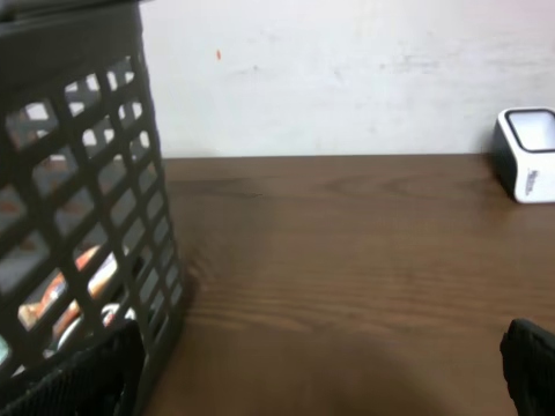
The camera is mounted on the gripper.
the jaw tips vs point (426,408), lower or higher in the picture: Higher.
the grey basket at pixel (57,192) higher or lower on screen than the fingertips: Higher.
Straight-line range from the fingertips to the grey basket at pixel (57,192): 0.143 m.
